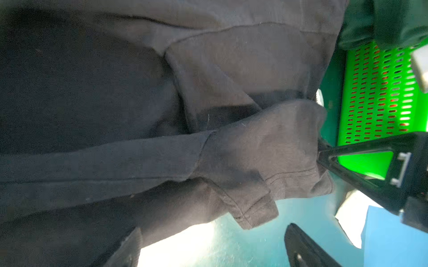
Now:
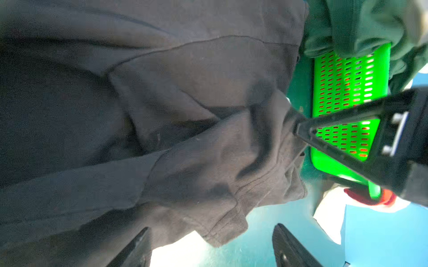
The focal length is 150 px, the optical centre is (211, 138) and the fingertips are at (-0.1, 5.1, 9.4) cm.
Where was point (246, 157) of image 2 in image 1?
[283, 148]
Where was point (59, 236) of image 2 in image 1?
[118, 200]
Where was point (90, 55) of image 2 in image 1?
[150, 33]
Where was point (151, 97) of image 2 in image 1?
[201, 78]
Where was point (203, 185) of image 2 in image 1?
[244, 168]
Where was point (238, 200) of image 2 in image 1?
[271, 187]
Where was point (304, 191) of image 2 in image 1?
[331, 186]
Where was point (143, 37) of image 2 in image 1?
[197, 17]
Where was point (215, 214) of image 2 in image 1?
[251, 197]
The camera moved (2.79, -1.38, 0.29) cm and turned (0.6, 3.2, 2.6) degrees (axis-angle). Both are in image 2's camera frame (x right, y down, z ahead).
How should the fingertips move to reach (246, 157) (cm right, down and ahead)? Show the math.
Same point in image 1: (283, 148)
Lens distortion: small
With the camera's turn undone = (283, 148) rotated by (-0.6, -3.2, -2.6) degrees = (273, 146)
Shift in x = 273 - 246 = 27 px
Pixels from centre = 273 - 211 = 62 px
Depth = (focal length * move right - pixels from centre * move ahead) / shift = (150 * 2.79 - 62 * 0.29) / 27 = (418.5 - 17.98) / 27 = 400.52 / 27 = 14.8 cm
Right of the camera: about 3.4 cm
Down from the camera: about 1.7 cm
Offset = (right, down, depth) - fingertips = (3.4, 1.7, 14.8) - (-0.1, 5.1, 9.4) = (3.5, -3.4, 5.4) cm
Would closing now pinch that exact spot? no
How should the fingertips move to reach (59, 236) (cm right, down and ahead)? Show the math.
Same point in image 1: (118, 200)
Lens distortion: small
With the camera's turn undone = (118, 200) rotated by (-0.6, -3.2, -2.6) degrees = (109, 209)
Shift in x = 109 - 59 = 50 px
Pixels from centre = 109 - 211 = -102 px
Depth = (focal length * move right - pixels from centre * move ahead) / shift = (150 * 2.79 - (-102) * 0.29) / 50 = (418.5 - (-29.58)) / 50 = 448.08 / 50 = 9.0 cm
Right of the camera: about -9.2 cm
Down from the camera: about 5.5 cm
Offset = (right, down, depth) - fingertips = (-9.2, 5.5, 9.0) - (-0.1, 5.1, 9.4) = (-9.1, 0.4, -0.4) cm
Would closing now pinch that exact spot? no
